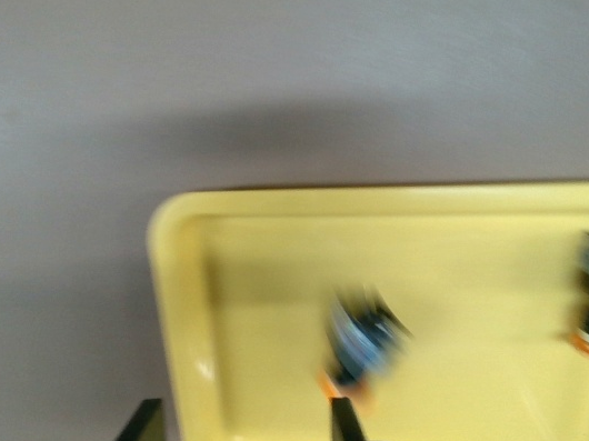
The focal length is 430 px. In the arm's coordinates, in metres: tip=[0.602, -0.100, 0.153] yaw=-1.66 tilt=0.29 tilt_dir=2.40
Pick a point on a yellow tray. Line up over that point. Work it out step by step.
Yellow tray: pixel (473, 263)
Where the gripper would land: (296, 270)
Gap right in the image ≈ 0.119 m
Gap up in the image ≈ 0.012 m
Image right, in the arm's axes = (cos(yaw), sin(yaw)) = (cos(-1.66), sin(-1.66)) = (-0.089, -0.996)
Image up, in the arm's axes = (-sin(yaw), cos(yaw)) = (0.996, -0.089)
Move = gap right × image right + gap up × image up = 0.119 × (-0.089, -0.996) + 0.012 × (0.996, -0.089) = (0.001, -0.120) m
New position = tip + move = (0.602, -0.100) + (0.001, -0.120) = (0.603, -0.220) m
Distance to move = √(0.001² + (-0.120)²) = 0.120 m
Already lined up (within 0.02 m)? 0.120 ≥ 0.02, so no
